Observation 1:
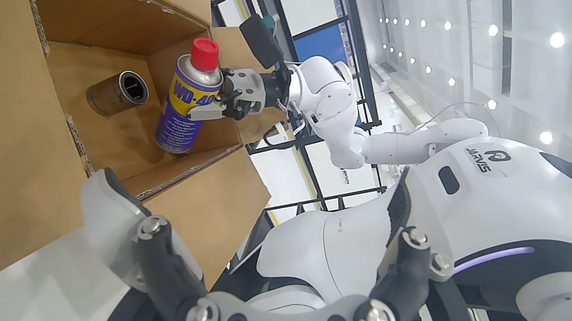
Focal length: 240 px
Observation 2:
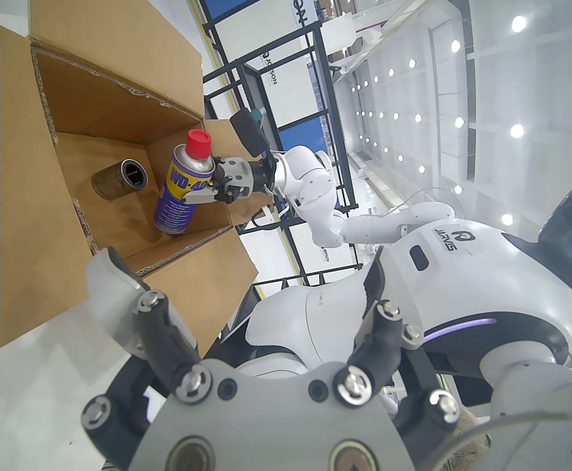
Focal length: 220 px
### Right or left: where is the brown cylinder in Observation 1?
left

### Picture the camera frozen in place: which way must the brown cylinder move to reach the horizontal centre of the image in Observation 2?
right

